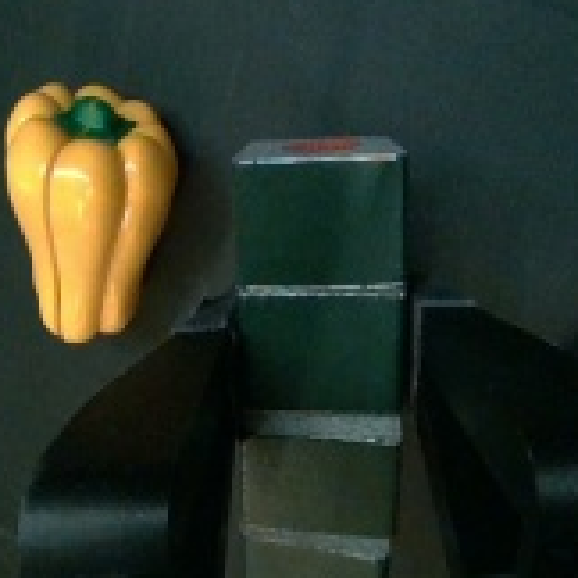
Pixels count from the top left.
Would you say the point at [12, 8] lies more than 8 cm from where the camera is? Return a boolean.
True
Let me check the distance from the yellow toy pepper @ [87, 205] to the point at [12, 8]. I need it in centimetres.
7.8
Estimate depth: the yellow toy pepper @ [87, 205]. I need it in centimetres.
16.1
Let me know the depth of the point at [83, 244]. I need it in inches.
6.6
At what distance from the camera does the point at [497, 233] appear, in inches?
6.5
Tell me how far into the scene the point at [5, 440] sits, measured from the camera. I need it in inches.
9.4
